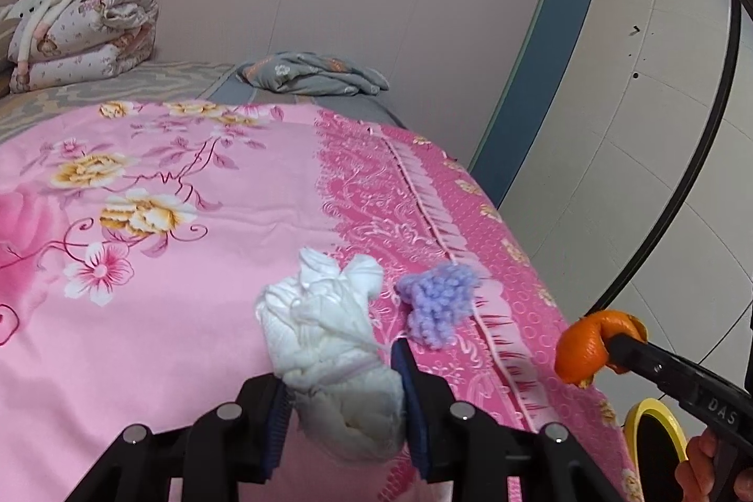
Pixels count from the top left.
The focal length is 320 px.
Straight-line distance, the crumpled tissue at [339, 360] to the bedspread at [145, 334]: 15.6 cm.
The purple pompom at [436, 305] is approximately 4.7 cm in width.
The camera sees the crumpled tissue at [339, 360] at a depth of 9.1 cm.
